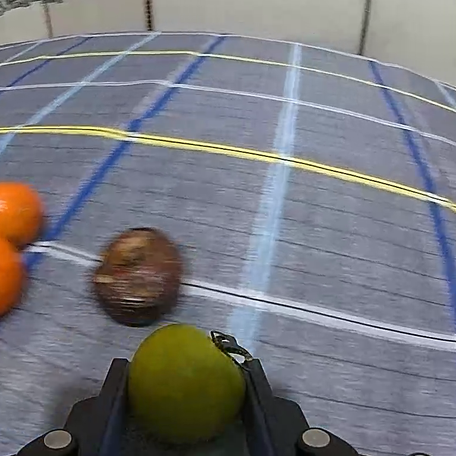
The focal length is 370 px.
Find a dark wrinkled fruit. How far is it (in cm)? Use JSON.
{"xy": [135, 281], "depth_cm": 13.4}
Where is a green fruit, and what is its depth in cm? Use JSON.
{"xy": [185, 386], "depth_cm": 9.3}
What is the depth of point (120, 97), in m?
0.291
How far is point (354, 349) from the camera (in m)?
0.132
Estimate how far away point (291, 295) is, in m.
0.150
